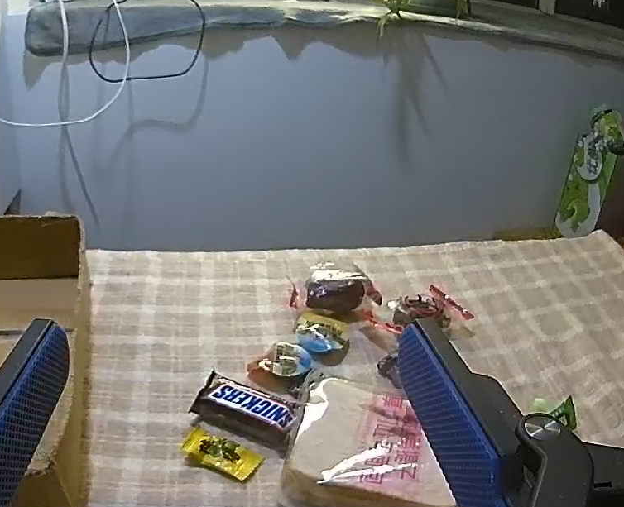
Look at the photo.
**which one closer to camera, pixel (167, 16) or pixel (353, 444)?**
pixel (353, 444)

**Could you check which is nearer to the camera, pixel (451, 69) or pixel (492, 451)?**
pixel (492, 451)

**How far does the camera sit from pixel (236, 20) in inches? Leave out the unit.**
29.2

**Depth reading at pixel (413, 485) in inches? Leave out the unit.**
10.1

